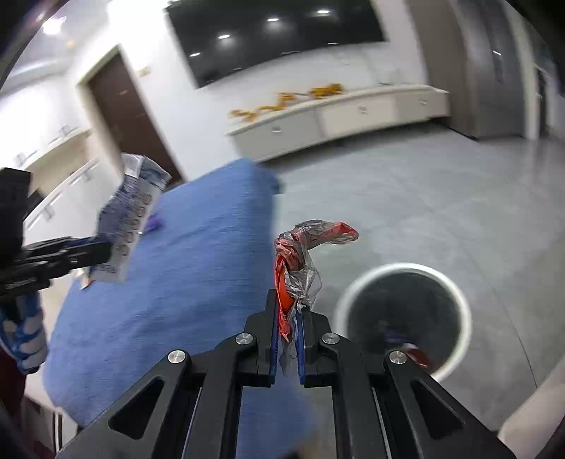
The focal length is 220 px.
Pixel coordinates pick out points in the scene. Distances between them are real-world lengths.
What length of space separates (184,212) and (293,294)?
0.325 meters

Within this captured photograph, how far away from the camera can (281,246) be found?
0.398 feet

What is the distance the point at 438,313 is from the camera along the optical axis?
34.7 cm

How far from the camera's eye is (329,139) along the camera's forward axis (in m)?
1.411

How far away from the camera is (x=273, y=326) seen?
0.291 feet

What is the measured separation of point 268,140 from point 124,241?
1.395 meters

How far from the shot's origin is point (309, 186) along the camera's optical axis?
1.230 metres

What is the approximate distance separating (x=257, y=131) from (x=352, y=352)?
1.486 m

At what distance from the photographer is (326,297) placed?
68.4 cm

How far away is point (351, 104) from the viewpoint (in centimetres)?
123.2

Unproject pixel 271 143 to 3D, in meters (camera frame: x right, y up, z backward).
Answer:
(-0.107, 0.669, -1.387)

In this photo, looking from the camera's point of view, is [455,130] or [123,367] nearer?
[123,367]

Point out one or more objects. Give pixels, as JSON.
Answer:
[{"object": "flimsy red-and-clear plastic wrapper", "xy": [300, 254]}]

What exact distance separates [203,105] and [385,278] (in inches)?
68.33

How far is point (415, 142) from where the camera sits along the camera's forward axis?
128.5 centimetres

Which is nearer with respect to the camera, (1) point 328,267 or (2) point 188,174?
(1) point 328,267

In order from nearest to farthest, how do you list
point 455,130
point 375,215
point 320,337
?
point 320,337 → point 375,215 → point 455,130

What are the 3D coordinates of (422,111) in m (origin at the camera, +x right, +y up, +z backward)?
(1.056, 1.014, -1.232)
